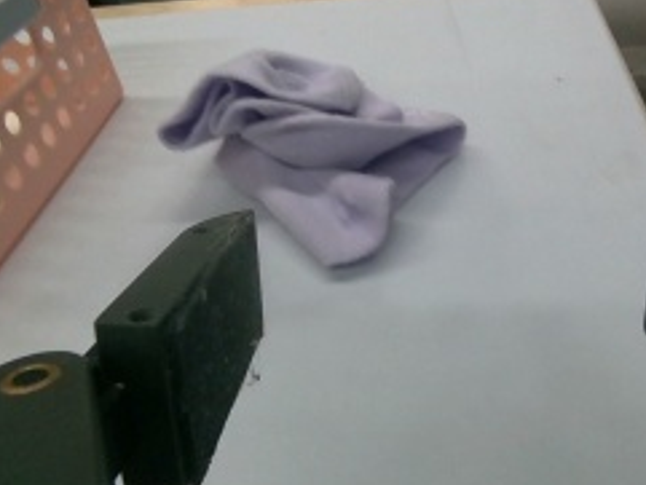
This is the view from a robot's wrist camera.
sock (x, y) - (312, 151)
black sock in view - NO
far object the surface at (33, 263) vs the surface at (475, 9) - The surface at (475, 9)
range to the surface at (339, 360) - 18 centimeters
